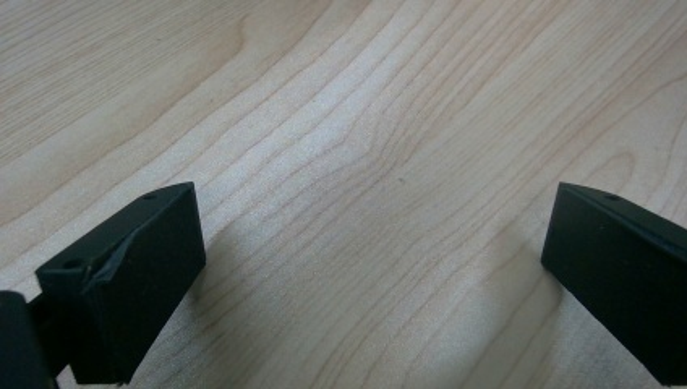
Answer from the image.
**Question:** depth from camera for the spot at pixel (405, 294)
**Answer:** That's 10.4 centimetres.

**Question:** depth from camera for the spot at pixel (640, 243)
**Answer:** That's 6.5 centimetres.

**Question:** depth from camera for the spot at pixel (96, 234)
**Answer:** That's 6.4 centimetres.

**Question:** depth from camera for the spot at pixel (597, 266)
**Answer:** That's 7.5 centimetres.

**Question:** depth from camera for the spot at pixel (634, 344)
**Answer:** That's 6.9 centimetres.

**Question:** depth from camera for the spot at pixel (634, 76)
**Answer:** That's 13.9 centimetres.

